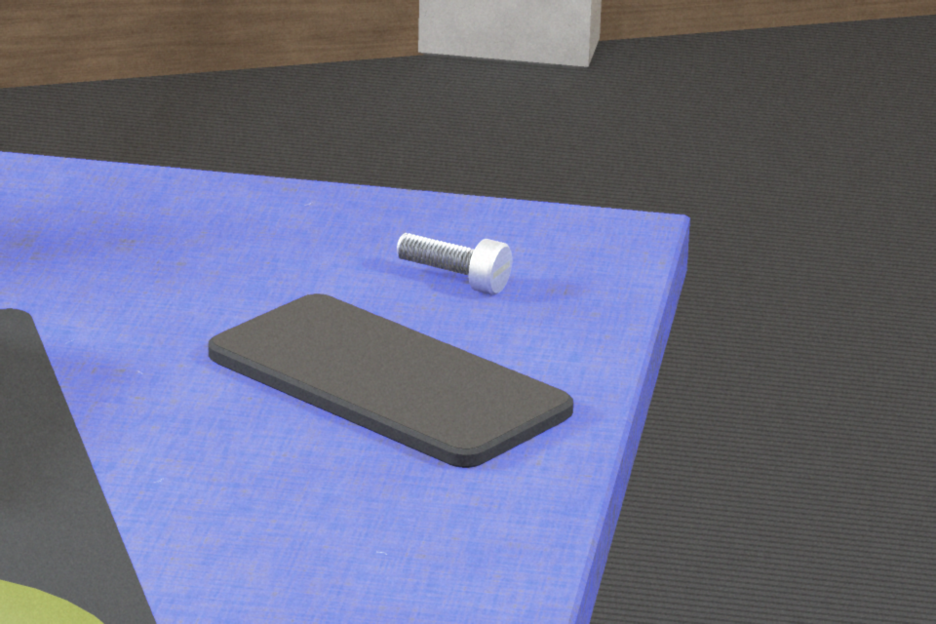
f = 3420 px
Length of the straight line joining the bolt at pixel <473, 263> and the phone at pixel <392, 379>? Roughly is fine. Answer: Approximately 0.1 m.
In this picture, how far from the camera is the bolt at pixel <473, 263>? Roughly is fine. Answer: Approximately 1.5 m.
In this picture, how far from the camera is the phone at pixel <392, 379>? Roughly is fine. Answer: Approximately 1.4 m.
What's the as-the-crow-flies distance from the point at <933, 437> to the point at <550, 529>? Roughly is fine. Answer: Approximately 2.0 m.
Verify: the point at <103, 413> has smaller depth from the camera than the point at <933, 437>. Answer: Yes.
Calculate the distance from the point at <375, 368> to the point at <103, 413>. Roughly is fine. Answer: Approximately 0.1 m.
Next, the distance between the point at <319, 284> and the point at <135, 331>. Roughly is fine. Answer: Approximately 0.1 m.
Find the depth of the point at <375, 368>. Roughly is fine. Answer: Approximately 1.4 m.
